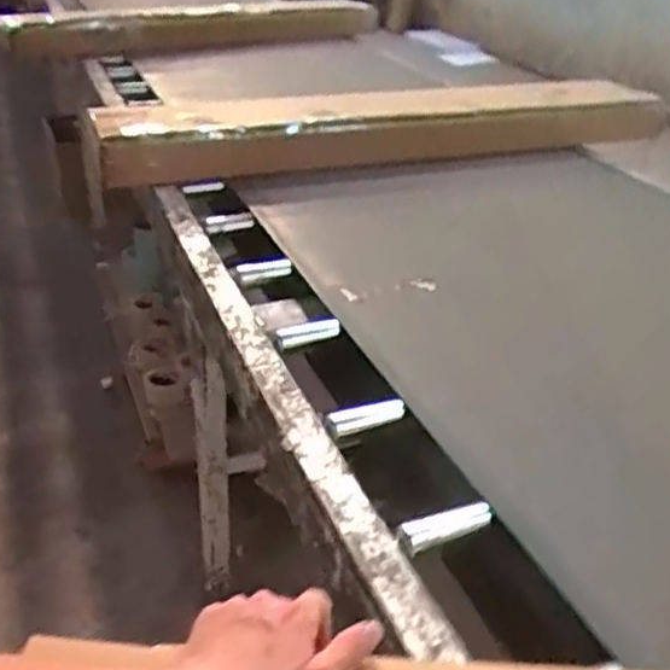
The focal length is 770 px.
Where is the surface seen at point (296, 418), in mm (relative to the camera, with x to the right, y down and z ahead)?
(-45, 97, 894)

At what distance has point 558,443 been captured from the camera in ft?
5.197

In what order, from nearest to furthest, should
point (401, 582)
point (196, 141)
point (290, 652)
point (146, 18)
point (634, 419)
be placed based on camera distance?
1. point (290, 652)
2. point (401, 582)
3. point (196, 141)
4. point (634, 419)
5. point (146, 18)

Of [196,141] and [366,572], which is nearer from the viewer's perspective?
[366,572]

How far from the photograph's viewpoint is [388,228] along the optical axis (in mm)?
1516

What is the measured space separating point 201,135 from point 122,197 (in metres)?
0.775

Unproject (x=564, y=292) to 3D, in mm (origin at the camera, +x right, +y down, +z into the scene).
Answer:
(482, -89, 1611)

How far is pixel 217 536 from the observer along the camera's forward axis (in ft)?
4.889

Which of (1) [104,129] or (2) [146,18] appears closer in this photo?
(1) [104,129]

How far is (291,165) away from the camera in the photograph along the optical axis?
1500mm

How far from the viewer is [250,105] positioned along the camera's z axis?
156.3 centimetres

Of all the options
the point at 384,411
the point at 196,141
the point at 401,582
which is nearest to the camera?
the point at 401,582

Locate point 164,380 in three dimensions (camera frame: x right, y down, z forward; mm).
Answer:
(-424, 114, 1917)

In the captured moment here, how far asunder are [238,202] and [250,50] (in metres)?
1.213

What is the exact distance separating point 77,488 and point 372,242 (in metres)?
1.051

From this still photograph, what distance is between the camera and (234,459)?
55.59 inches

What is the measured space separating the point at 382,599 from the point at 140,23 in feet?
7.153

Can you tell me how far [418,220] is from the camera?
1.541 meters

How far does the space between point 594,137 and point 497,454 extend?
2.628ft

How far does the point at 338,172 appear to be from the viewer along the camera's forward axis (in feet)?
5.038

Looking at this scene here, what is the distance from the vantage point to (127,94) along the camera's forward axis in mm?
1961

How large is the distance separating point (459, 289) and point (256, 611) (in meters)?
1.170

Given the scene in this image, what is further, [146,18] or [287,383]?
[146,18]
